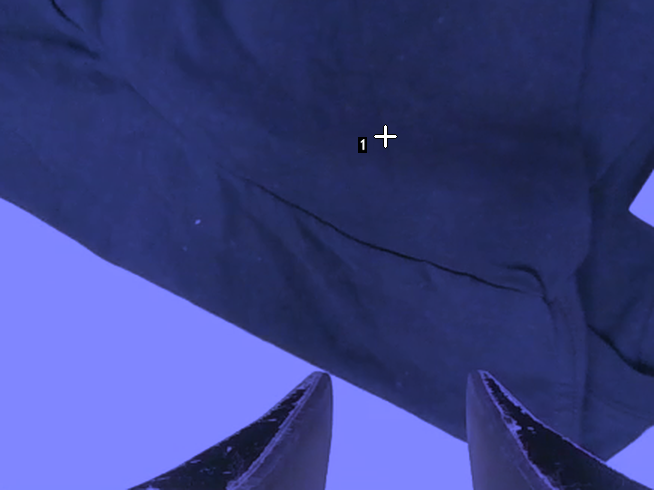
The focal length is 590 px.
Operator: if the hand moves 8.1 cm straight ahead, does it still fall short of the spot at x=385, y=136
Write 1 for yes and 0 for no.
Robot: 1
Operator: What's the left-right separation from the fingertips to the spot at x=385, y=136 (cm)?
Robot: 0.7 cm to the left
